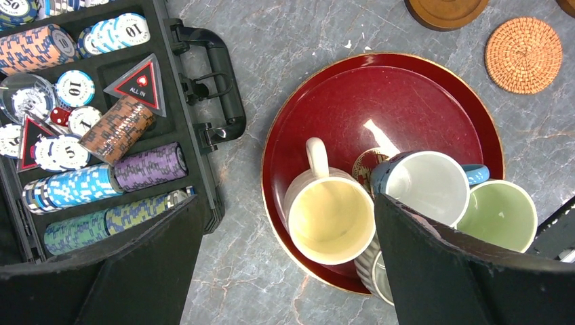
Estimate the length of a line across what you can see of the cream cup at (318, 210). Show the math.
Actual span ≈ 8.7 cm
Edge pixels: (289, 236), (354, 179)
Apparent span = √((354 − 289)² + (236 − 179)²) = 86 px
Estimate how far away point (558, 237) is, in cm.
39.2
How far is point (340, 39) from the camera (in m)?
0.377
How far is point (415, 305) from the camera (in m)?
0.100
